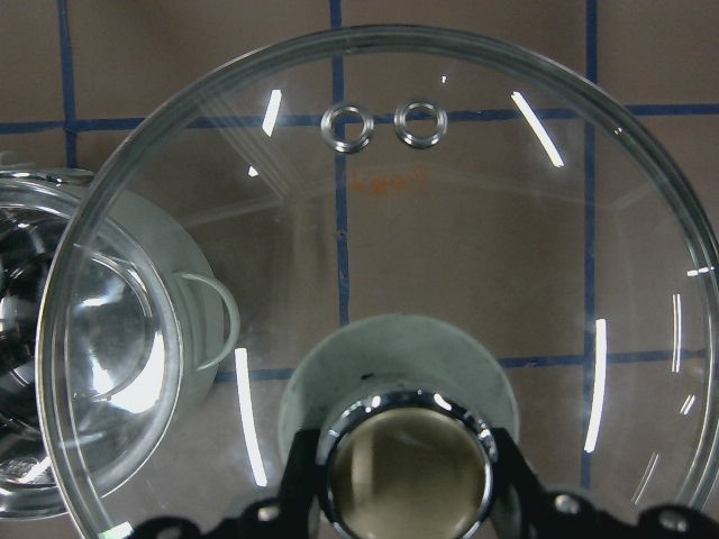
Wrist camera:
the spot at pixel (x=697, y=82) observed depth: 48.7 centimeters
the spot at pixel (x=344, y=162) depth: 47.9 centimeters
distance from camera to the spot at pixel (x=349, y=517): 12.5 centimeters
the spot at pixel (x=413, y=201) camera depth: 48.5 centimeters
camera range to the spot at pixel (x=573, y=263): 50.1 centimeters
